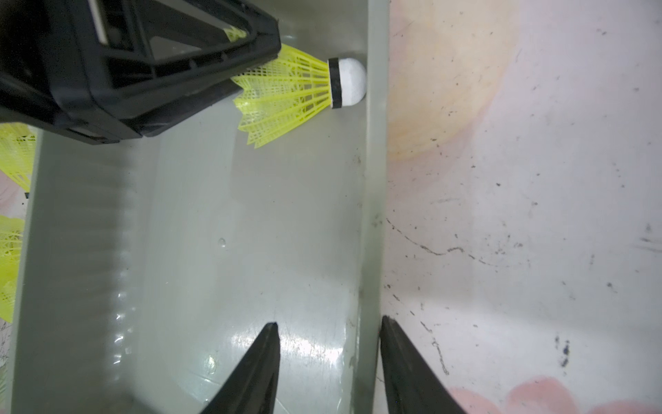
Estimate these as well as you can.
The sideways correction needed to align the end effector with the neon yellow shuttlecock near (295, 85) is 21 millimetres left.
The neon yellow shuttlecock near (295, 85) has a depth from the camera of 138 millimetres.
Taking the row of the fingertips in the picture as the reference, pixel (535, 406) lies below it.
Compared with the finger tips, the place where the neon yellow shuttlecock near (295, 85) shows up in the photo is higher.
